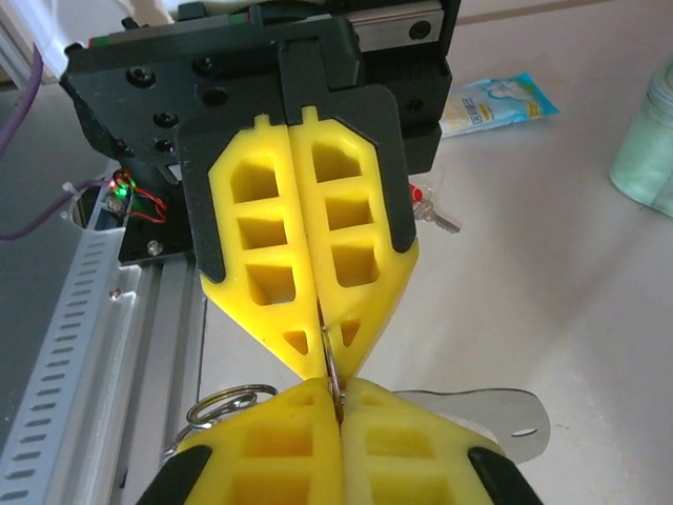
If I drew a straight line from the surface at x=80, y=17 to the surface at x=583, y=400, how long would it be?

About 16.6 inches.

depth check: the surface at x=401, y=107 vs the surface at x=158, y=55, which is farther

The surface at x=401, y=107.

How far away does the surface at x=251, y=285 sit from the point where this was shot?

About 3.8 inches.

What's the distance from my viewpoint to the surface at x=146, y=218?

About 15.1 inches.

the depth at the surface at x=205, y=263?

About 3.7 inches.

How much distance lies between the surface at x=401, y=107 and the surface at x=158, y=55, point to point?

About 2.8 inches.

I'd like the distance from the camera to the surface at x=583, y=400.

About 10.0 inches.

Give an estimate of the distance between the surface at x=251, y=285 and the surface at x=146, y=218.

About 13.0 inches.

